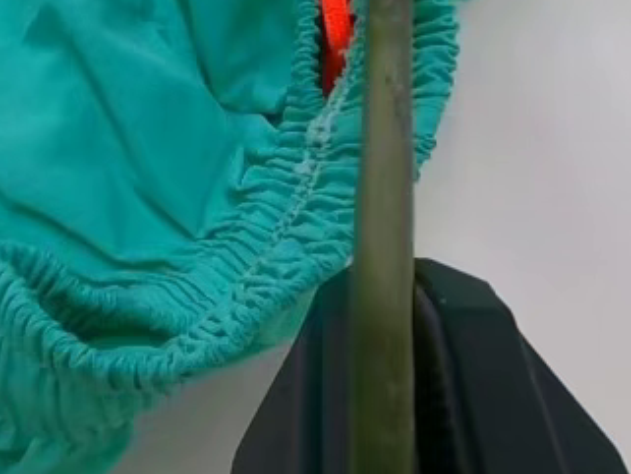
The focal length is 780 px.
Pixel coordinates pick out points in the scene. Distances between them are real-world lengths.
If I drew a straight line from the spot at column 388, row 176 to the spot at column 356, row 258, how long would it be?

That's roughly 0.8 cm.

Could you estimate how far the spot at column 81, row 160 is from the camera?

Maybe 15.0 cm.

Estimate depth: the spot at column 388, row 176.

It's about 7.5 cm away.

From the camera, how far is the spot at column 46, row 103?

The camera is 15.3 cm from the spot at column 46, row 103.

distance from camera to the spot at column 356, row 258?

The depth is 7.5 cm.

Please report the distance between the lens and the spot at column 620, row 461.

About 6.7 cm from the camera.

